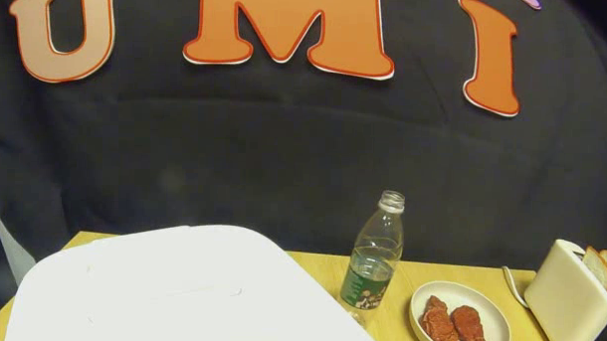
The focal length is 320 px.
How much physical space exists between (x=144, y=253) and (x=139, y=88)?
1.334 feet

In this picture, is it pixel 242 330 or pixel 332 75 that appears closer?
pixel 242 330

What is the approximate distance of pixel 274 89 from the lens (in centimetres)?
50.3

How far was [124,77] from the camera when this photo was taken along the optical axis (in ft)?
1.602

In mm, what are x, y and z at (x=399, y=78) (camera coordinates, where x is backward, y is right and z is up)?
(-506, 171, 181)

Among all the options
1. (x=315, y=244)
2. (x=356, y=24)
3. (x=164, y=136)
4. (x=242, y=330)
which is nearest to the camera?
(x=242, y=330)

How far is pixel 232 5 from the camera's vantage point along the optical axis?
0.445 meters

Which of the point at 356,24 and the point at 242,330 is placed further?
the point at 356,24

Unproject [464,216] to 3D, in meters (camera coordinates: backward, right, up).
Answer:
(-0.586, 0.333, -0.078)

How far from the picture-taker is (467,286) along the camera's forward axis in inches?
21.45

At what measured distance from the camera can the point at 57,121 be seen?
0.526m

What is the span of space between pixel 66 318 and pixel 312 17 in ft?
1.751

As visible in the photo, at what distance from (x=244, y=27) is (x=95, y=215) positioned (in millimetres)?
561

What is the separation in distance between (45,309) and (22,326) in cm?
2.3

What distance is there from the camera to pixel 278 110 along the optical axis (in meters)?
0.515

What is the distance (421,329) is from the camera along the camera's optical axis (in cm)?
37.4

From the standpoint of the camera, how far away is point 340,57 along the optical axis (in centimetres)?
48.8

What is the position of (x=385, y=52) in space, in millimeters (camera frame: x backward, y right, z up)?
(-489, 150, 226)

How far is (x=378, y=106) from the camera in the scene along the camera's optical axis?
0.520 m

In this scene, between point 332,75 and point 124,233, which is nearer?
point 332,75

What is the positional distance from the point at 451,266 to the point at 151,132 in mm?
671

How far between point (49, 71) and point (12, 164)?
1.074 feet

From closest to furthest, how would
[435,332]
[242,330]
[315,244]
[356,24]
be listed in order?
[242,330], [435,332], [356,24], [315,244]
